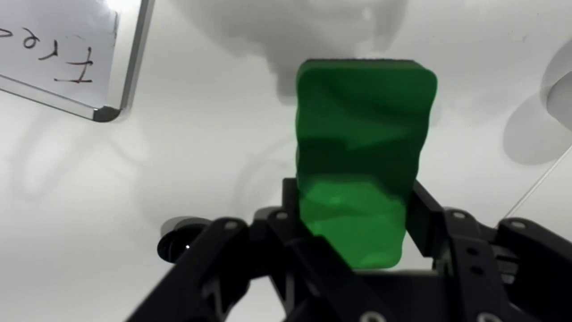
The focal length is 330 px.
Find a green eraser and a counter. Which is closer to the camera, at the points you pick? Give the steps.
Green eraser: at (364, 120), depth ~ 13.7 cm
Counter: at (201, 156), depth ~ 31.8 cm
Depths: 13.7 < 31.8
Closer: green eraser
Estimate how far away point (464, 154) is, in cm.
32.3
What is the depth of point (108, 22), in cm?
25.0
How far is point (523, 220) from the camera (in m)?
0.118
